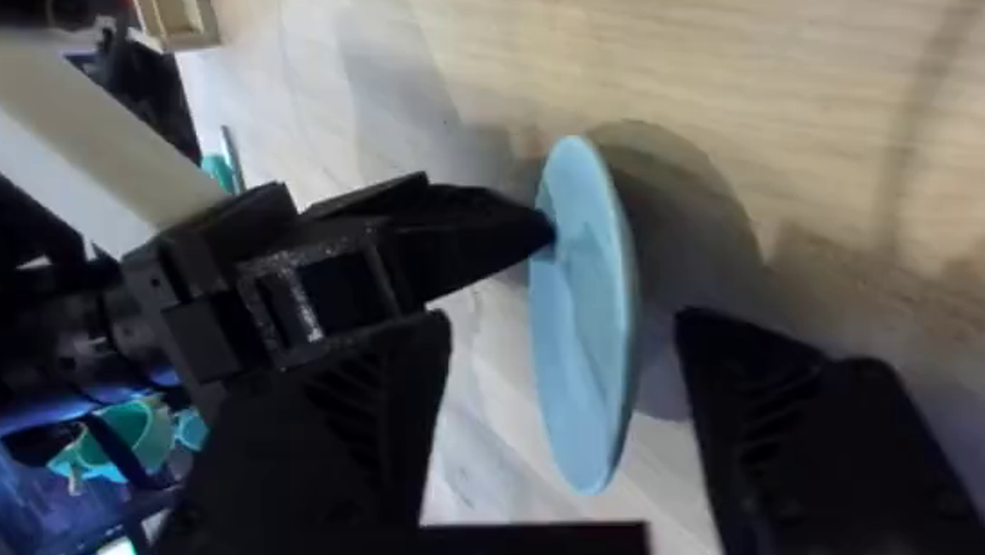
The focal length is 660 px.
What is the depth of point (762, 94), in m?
0.168
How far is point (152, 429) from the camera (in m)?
0.505
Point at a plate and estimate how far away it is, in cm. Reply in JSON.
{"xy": [586, 339], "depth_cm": 22.7}
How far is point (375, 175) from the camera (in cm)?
37.2
